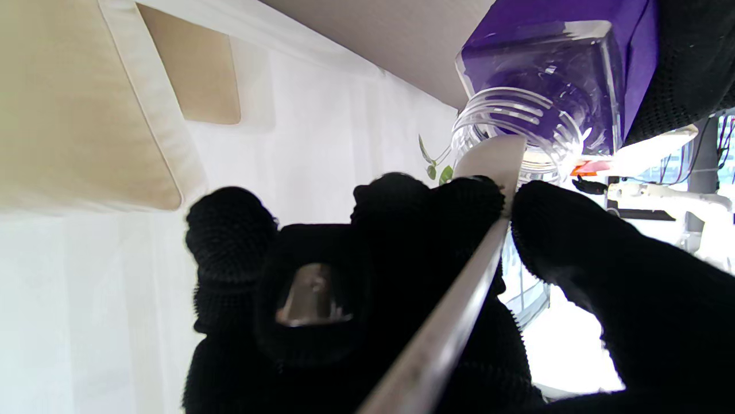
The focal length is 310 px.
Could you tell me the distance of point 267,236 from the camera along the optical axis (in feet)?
0.23

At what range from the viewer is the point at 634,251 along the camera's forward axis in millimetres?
62

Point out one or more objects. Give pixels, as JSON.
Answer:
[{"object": "white scoop", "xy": [488, 168]}]

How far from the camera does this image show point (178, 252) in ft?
1.02

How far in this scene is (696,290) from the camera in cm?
5.3

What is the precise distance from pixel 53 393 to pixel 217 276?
11.48 inches

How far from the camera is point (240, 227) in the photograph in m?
0.07

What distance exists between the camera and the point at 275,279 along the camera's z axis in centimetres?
5.9

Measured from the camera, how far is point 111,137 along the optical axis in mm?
279

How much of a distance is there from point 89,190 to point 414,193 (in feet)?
1.02

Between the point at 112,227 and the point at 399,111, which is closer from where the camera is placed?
the point at 112,227

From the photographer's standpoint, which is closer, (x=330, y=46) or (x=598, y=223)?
(x=598, y=223)

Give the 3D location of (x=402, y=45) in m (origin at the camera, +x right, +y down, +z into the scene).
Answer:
(0.043, -0.250, 0.496)

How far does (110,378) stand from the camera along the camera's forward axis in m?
0.26

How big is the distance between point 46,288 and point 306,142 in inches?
12.29

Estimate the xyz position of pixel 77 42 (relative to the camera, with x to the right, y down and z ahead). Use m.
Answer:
(-0.251, -0.136, 0.260)

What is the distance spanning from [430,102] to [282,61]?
1.279ft

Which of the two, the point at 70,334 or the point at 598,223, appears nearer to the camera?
the point at 598,223
